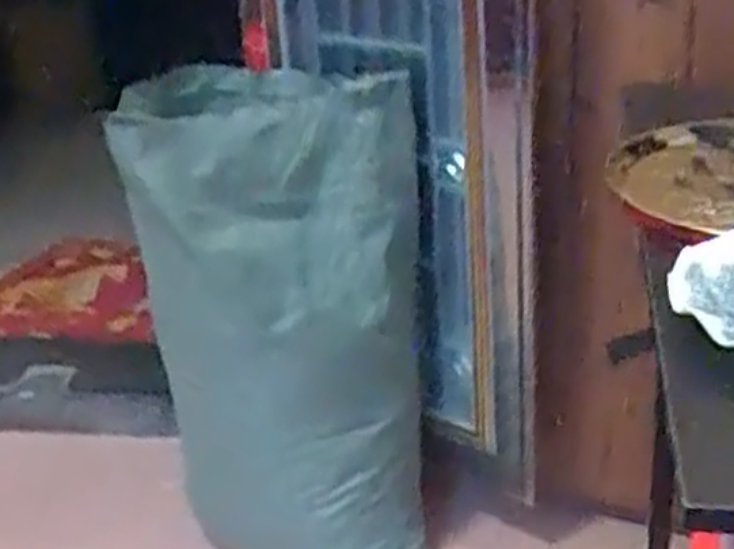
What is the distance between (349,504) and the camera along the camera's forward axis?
1.493 metres

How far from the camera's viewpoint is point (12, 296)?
102.41 inches

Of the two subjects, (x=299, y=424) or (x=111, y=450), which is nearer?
(x=299, y=424)

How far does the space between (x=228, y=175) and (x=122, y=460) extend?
2.461 feet

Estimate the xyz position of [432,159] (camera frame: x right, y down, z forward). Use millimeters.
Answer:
(90, -159, 1446)

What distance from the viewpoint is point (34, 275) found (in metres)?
2.658

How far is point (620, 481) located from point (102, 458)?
907 mm

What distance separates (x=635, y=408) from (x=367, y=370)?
1.469ft

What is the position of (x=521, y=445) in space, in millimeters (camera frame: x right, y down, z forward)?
(242, 267, 1626)

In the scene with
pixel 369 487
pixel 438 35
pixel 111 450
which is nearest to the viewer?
pixel 438 35

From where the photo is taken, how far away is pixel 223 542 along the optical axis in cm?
158.5

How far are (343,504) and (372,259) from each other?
0.357 meters

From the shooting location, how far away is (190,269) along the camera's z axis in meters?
1.356

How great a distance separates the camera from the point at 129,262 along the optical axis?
2882mm

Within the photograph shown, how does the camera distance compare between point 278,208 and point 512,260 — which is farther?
point 512,260

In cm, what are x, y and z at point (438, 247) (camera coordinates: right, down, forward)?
(10.4, -3.9, 151.2)

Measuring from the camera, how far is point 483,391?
1611 mm

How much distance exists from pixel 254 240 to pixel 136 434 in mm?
703

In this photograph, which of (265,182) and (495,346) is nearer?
(265,182)

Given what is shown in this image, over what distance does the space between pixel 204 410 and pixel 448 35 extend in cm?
60.3

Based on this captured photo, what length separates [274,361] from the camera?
141.7cm

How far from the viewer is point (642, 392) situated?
1587mm

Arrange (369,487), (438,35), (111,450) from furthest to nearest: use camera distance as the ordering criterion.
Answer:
(111,450)
(369,487)
(438,35)
